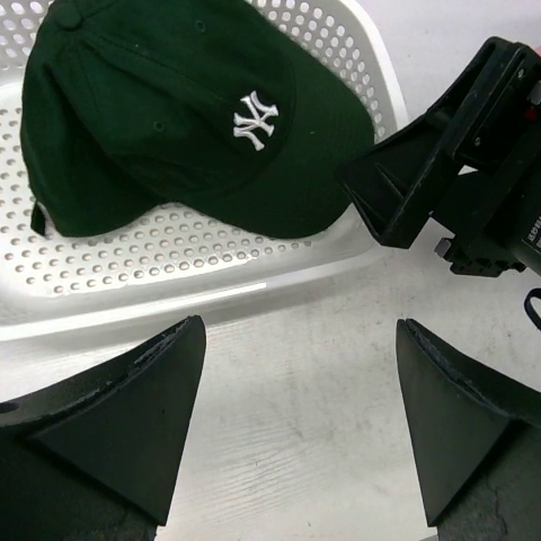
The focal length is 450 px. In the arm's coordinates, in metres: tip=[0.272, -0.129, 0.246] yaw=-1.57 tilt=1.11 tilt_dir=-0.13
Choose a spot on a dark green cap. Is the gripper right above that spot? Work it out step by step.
Dark green cap: at (187, 102)
Spot straight below the gripper: (243, 350)
Error right in the image ≈ -0.052 m
Error up in the image ≈ 0.145 m
Image right, in the arm's axes = (cos(yaw), sin(yaw)) = (cos(-1.57), sin(-1.57)) = (0.001, -1.000)
Image up, in the arm's axes = (-sin(yaw), cos(yaw)) = (1.000, 0.001)
Move = error right * image right + error up * image up = -0.052 * (0.001, -1.000) + 0.145 * (1.000, 0.001) = (0.145, 0.052) m
Target = tip + move = (0.272, -0.129) + (0.145, 0.052) = (0.417, -0.077) m
Length of the move = sqrt(0.145^2 + 0.052^2) = 0.154 m
Lined up (within 0.02 m)? 0.154 >= 0.02, so no
